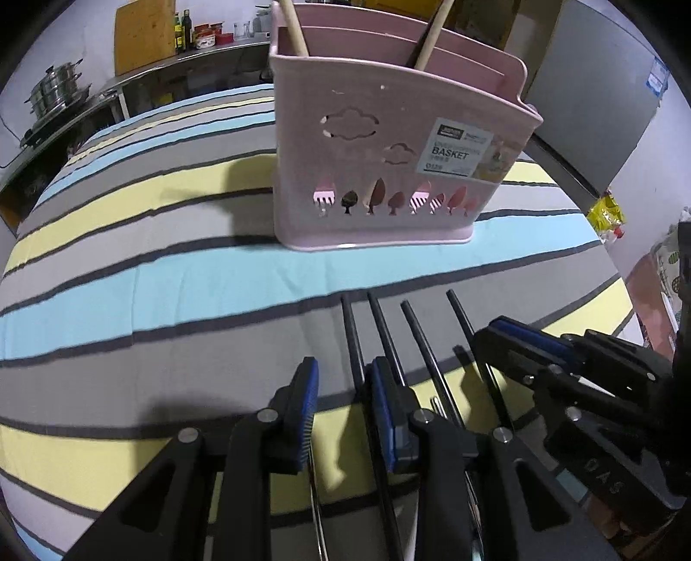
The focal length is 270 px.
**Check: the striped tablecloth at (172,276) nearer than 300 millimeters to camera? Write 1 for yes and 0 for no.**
1

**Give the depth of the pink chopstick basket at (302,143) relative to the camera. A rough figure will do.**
99 millimeters.

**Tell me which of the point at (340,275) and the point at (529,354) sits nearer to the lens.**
The point at (529,354).

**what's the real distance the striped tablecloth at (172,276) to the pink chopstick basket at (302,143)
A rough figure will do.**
103 millimeters.

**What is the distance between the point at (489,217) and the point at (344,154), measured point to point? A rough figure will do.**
154 millimeters.

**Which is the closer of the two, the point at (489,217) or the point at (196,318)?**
The point at (196,318).

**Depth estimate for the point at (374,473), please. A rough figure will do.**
101 millimeters.

